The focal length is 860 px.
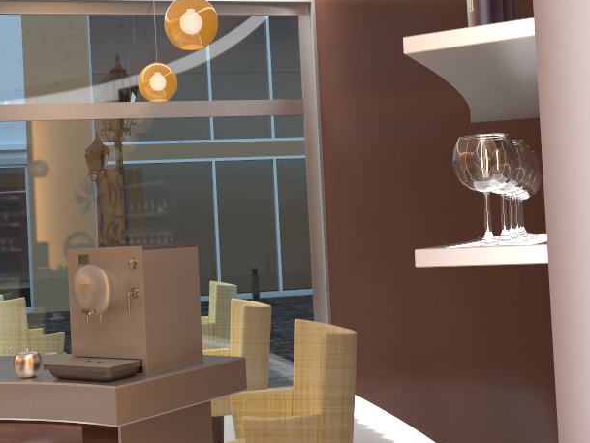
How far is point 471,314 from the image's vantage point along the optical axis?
4634 mm

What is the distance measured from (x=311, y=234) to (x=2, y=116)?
2837 mm

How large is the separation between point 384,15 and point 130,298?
4.23 m

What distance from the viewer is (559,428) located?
5.26 ft

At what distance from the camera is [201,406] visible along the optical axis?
8.12ft

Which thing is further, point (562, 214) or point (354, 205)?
point (354, 205)

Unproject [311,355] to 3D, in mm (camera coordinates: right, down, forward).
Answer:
(80, 664, 4280)

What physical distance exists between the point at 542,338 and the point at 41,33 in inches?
209

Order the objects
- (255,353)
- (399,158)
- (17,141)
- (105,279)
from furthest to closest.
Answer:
(17,141), (399,158), (255,353), (105,279)

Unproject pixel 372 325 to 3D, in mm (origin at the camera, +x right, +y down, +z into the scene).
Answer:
(589, 791, 6599)

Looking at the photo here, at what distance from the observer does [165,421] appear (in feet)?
7.63

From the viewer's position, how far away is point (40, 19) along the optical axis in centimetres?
714

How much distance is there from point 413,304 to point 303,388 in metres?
1.64

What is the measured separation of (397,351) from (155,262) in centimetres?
403

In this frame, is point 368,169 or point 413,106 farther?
point 368,169

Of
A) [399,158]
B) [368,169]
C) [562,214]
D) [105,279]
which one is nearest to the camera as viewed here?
[562,214]

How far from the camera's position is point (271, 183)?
25.0 feet

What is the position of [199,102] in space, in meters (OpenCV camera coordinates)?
(-0.84, -1.04, 7.46)

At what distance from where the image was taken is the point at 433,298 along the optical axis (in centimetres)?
531

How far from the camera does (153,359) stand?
7.40 ft

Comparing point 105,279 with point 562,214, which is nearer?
point 562,214

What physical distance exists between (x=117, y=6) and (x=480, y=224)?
4.24 m

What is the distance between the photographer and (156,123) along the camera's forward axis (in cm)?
738
